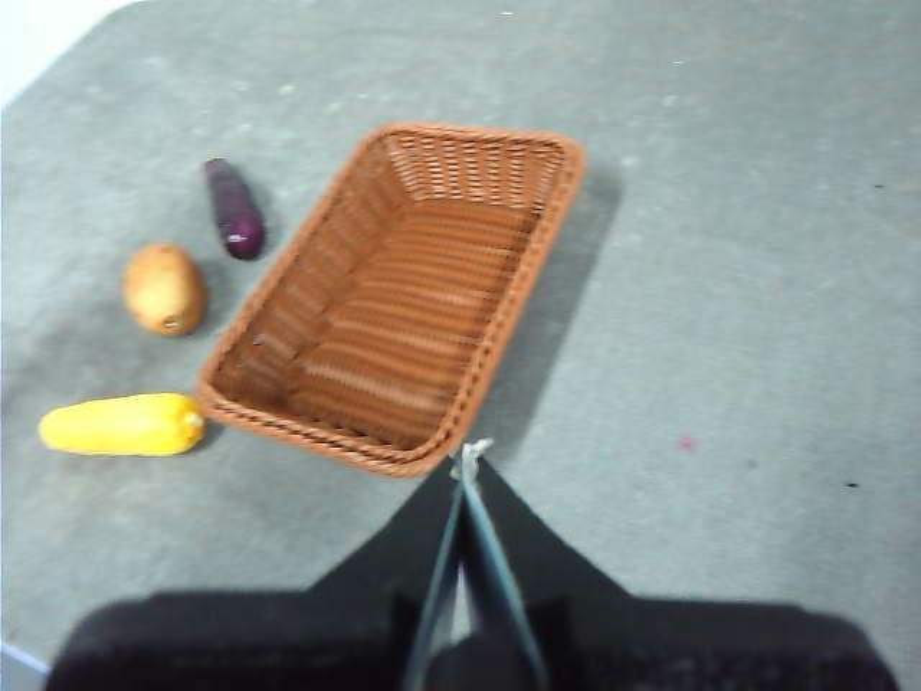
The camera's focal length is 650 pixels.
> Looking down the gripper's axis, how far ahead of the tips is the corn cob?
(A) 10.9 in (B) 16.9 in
(A)
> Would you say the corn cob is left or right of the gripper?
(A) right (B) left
(B)
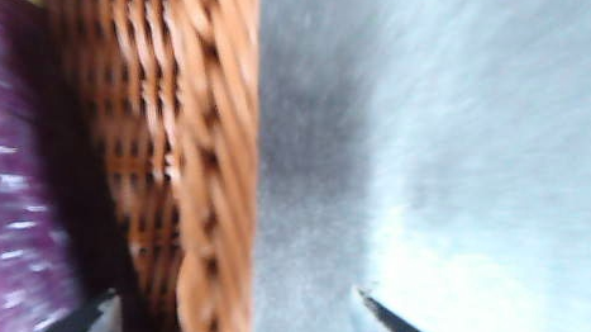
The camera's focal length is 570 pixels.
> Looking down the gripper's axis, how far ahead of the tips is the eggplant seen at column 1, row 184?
0.7 in
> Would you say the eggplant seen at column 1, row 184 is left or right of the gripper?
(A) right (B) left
(B)
